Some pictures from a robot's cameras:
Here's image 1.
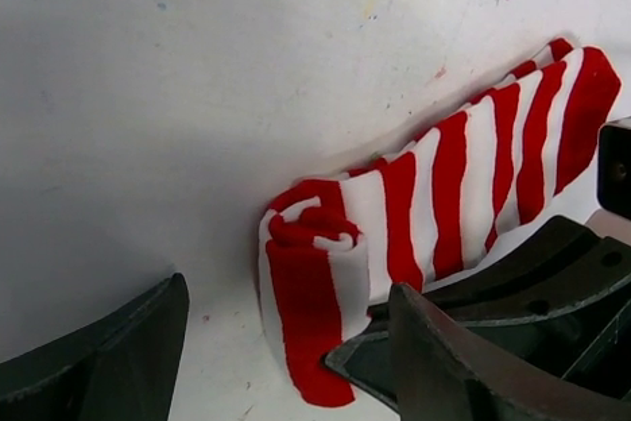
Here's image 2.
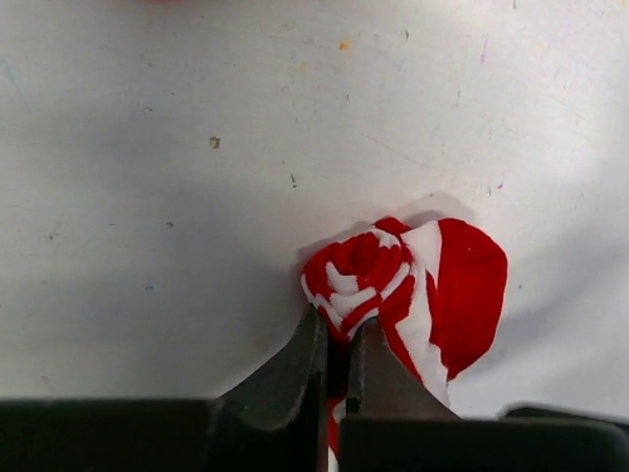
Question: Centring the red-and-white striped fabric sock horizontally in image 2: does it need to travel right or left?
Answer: Left.

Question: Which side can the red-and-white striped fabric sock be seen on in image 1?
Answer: Right.

